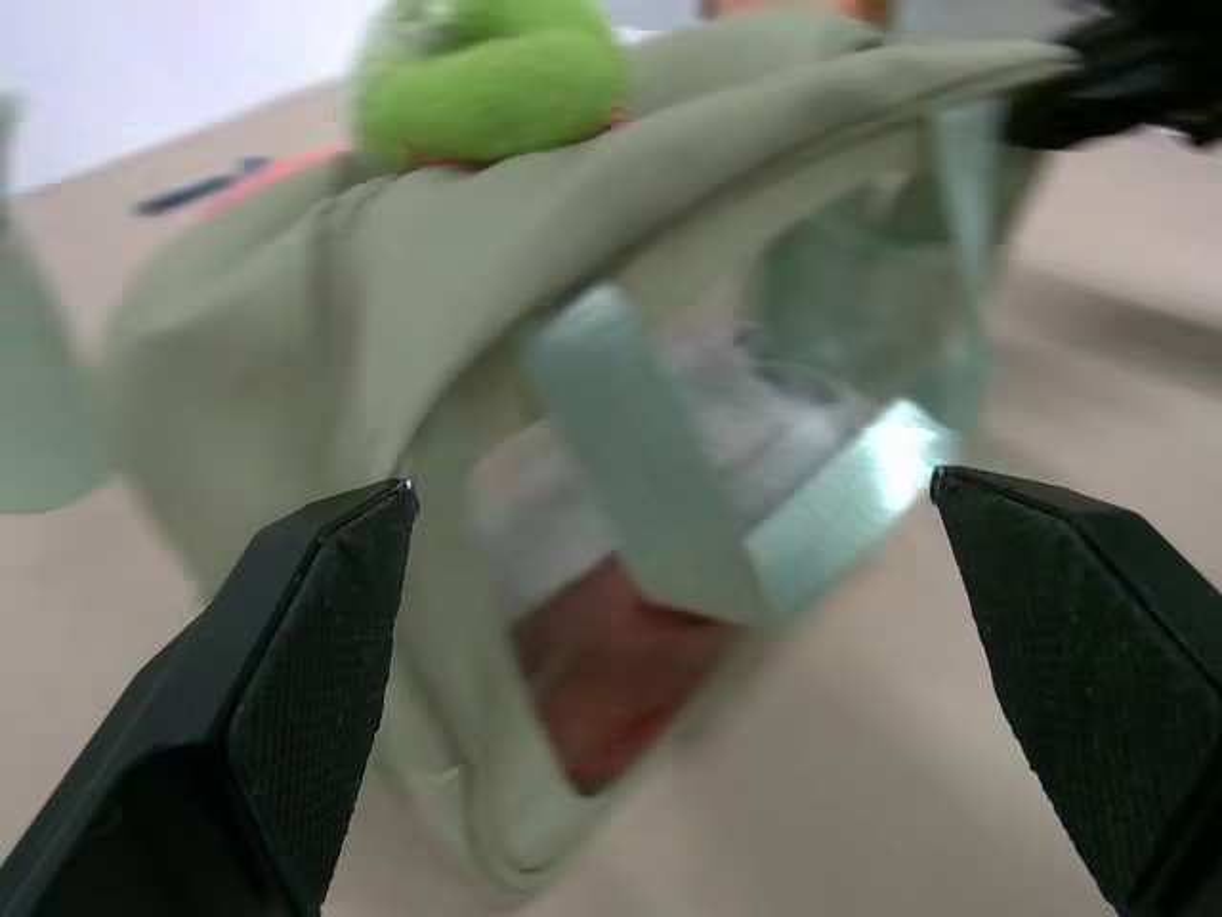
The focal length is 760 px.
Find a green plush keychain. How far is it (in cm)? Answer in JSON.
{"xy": [464, 81], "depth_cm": 14.5}
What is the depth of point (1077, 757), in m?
0.072
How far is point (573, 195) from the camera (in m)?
0.127
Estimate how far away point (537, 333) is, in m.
0.124
